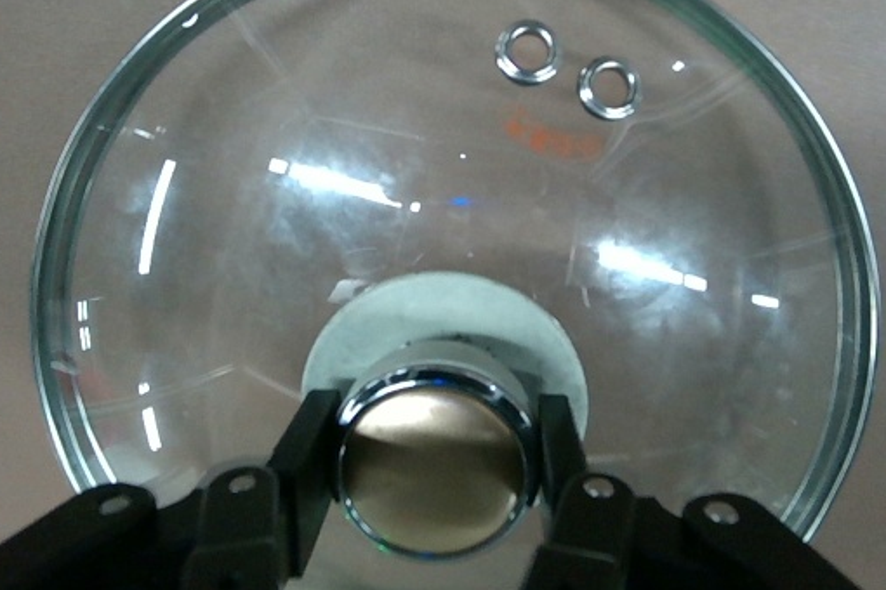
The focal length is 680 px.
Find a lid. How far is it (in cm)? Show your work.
Pixel: (499, 104)
Edge pixels: (49, 198), (868, 238)
Size in pixels = √((868 - 49)² + (238 - 198)²) = 820 px
Physical size ≈ 23.6 cm
Distance = focal length × physical size / size in pixels = 680 × 23.6 / 820 = 19.6 cm
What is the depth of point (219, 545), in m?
0.094
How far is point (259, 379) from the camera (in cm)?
22.5
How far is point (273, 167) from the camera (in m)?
0.213
